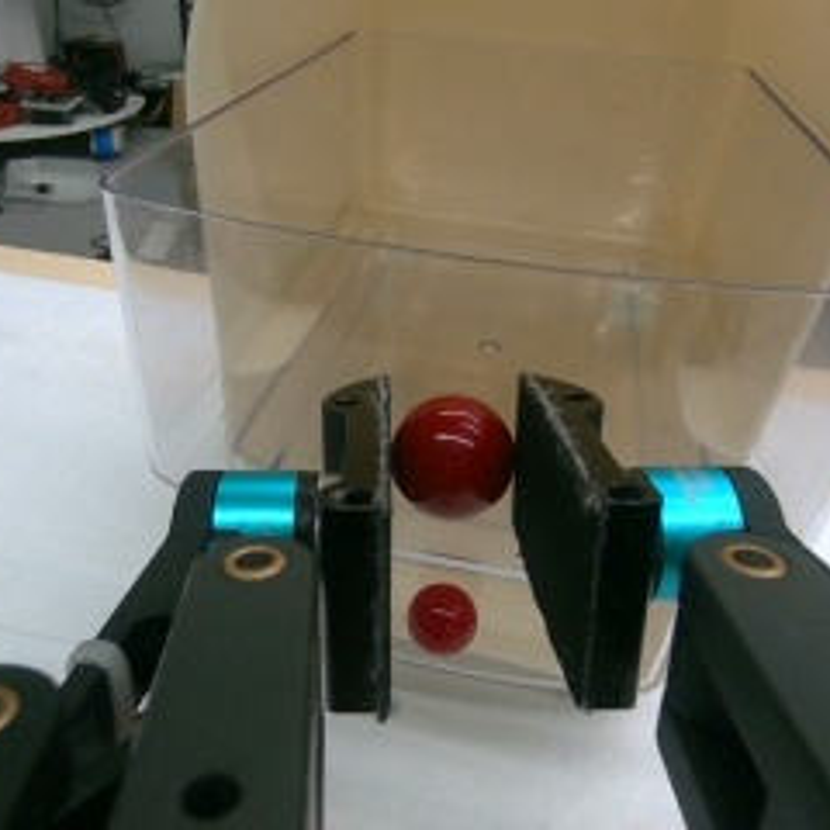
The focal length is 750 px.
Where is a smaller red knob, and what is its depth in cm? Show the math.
Pixel: (440, 620)
Opposite edges: (442, 582), (442, 655)
Span in the image = 655 - 582 = 73 px
Actual span ~ 1.7 cm
Depth = focal length * actual span / span in the image = 750 * 1.7 / 73 = 17.5 cm
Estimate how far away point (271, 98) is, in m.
0.189
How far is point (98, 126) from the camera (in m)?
2.541
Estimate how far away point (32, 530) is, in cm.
27.7
